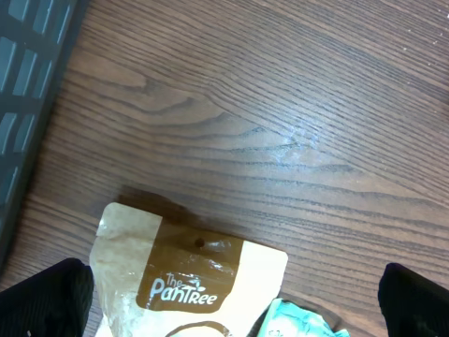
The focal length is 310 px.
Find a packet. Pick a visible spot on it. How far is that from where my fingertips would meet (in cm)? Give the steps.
Where the fingertips would meet: at (229, 276), depth ≈ 9.5 cm
Packet: at (188, 280), depth ≈ 22.8 cm
Ahead = object depth - fingertip depth = 22.8 - 9.5 = 13.3 cm
Right of the fingertips ≈ -3.2 cm
Down from the fingertips ≈ 5.0 cm
Total distance = sqrt(ahead^2 + right^2 + down^2) = sqrt(13.3^2 + (-3.2)^2 + 5.0^2) = 14.6 cm
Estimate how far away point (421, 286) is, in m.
0.076
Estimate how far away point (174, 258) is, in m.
0.228
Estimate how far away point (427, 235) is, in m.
0.271
